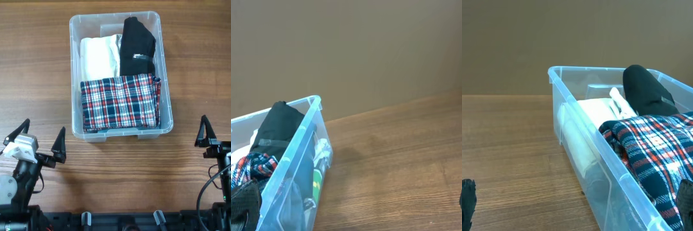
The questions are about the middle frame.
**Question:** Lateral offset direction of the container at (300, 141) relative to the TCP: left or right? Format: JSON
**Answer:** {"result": "left"}

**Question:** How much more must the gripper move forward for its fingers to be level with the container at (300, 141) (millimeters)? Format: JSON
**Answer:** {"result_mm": 184}

